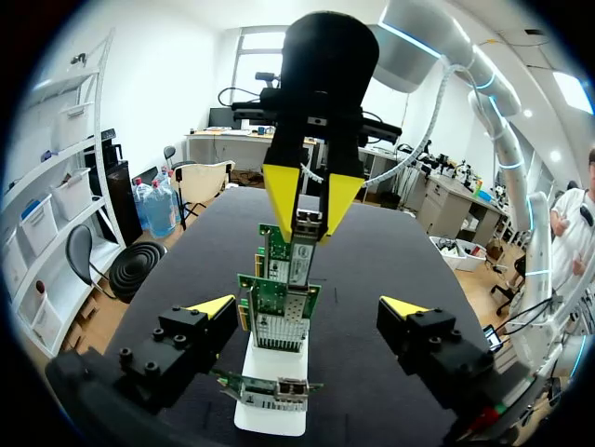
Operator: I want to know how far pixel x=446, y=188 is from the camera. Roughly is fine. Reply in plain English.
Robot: From the lens, pixel x=446, y=188 is about 1.48 m away.
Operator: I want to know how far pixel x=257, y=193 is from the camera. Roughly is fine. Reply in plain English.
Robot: From the lens, pixel x=257, y=193 is about 0.63 m away.
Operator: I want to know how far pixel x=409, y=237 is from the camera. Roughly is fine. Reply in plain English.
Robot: From the lens, pixel x=409, y=237 is about 0.53 m away.
